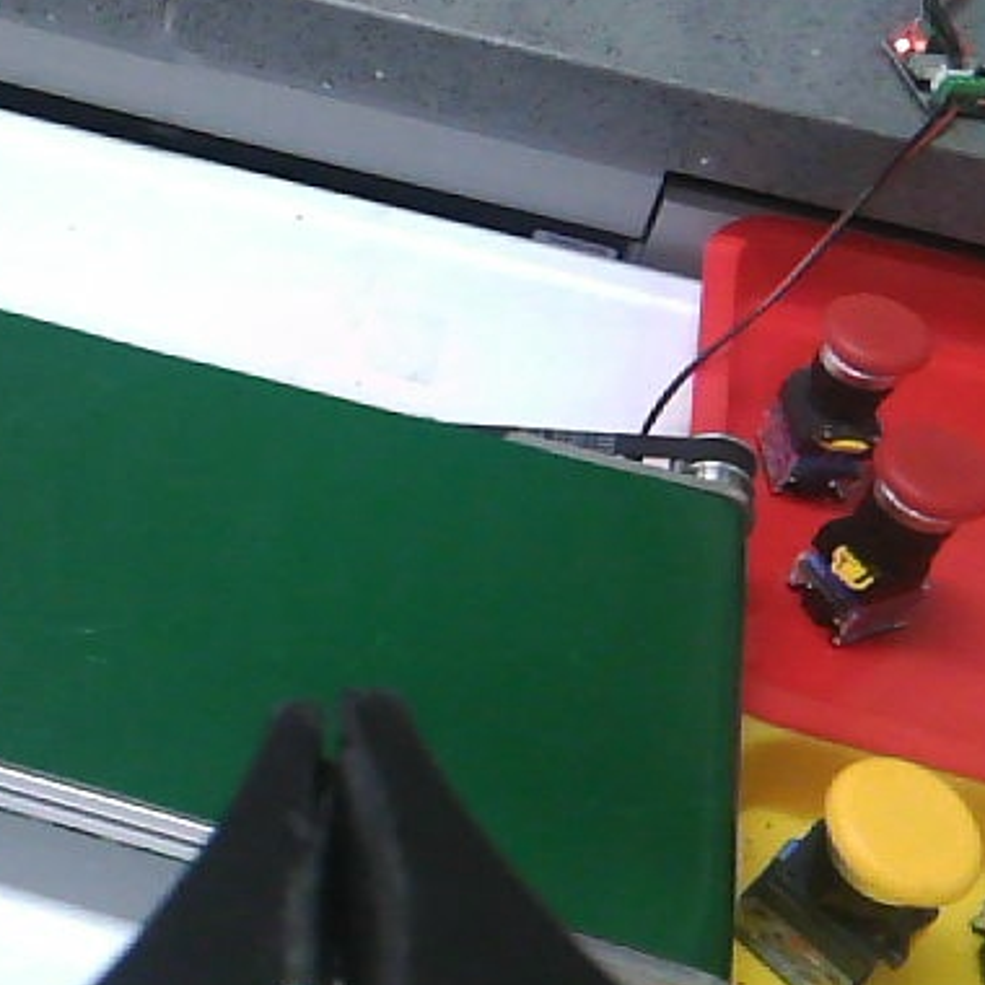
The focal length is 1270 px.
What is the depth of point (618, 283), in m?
0.559
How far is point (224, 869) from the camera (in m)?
0.083
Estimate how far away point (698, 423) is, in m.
0.464
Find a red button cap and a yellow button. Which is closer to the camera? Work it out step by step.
Red button cap: at (872, 335), depth ≈ 43.4 cm
Yellow button: at (900, 830), depth ≈ 31.1 cm
Comparison: 31.1 < 43.4
Closer: yellow button
